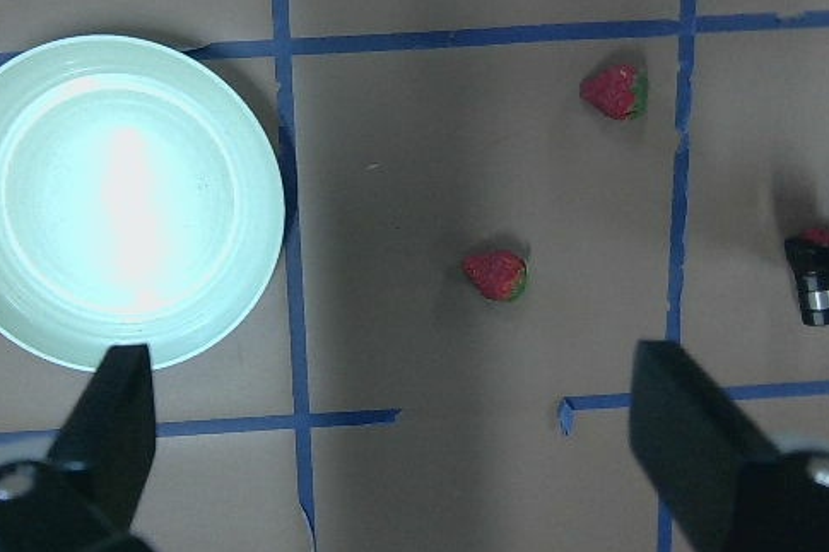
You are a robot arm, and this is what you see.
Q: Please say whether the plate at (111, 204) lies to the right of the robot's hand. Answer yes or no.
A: No
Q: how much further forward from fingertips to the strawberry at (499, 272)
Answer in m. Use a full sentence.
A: Along where the gripper points, the separation between its tips and the strawberry at (499, 272) is 0.303 meters.
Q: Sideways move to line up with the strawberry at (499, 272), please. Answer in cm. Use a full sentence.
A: The TCP must translate sideways to align with the strawberry at (499, 272), by 8.0 centimeters to the right.
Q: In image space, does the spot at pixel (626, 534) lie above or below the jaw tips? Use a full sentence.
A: In the picture, the spot at pixel (626, 534) is below the jaw tips.
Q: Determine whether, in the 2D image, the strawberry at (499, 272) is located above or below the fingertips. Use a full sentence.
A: In the 2D image, the strawberry at (499, 272) is above the fingertips.
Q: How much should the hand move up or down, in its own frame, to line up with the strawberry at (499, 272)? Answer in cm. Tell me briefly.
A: It's 8.5 centimeters down.
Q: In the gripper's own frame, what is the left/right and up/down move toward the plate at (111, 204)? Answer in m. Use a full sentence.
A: The gripper should go 0.149 meters to the left and 0.046 meters down.
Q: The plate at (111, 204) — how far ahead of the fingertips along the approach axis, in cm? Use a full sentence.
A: The plate at (111, 204) lies ahead of the gripper tips, along the gripper axis, by 30.8 centimeters.
